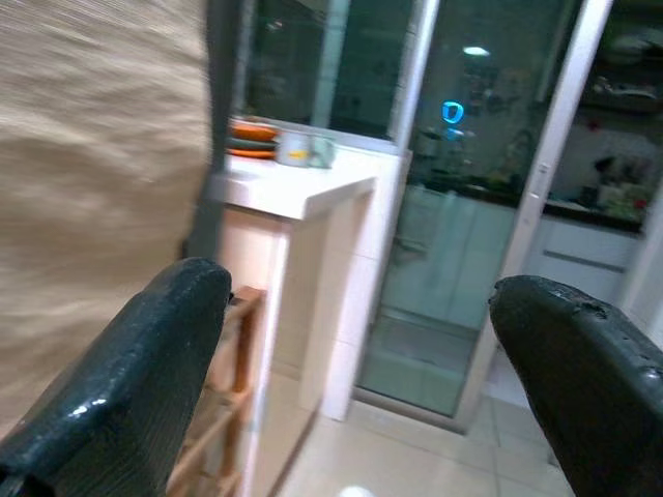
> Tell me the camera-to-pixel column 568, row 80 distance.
About 105.3 cm
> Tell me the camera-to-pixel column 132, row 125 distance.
About 31.0 cm
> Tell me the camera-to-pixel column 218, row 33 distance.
About 38.9 cm
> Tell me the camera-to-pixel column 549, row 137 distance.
About 108.8 cm
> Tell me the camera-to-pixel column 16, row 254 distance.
About 25.8 cm
